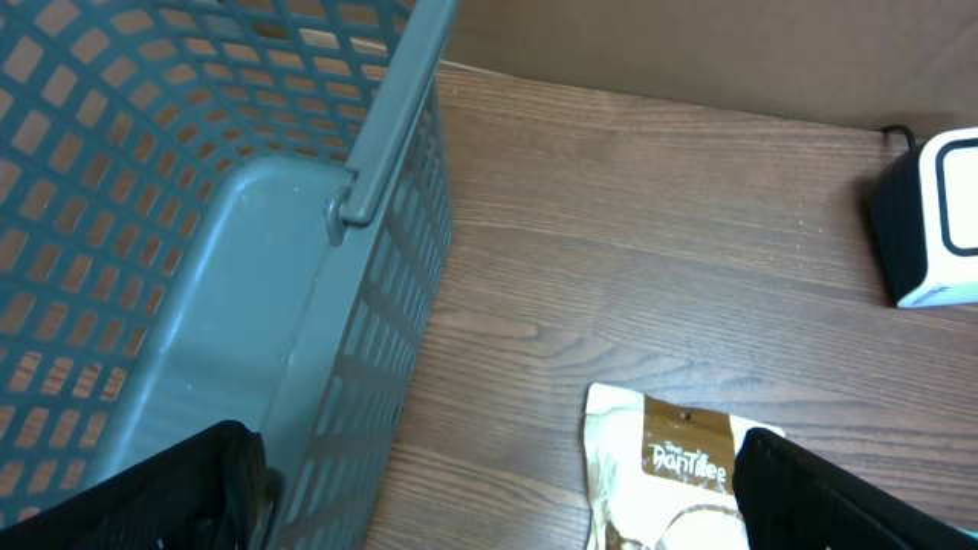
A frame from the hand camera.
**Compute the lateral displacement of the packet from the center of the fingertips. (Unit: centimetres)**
12.6 cm right

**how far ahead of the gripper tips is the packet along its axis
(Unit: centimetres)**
About 20.5 cm

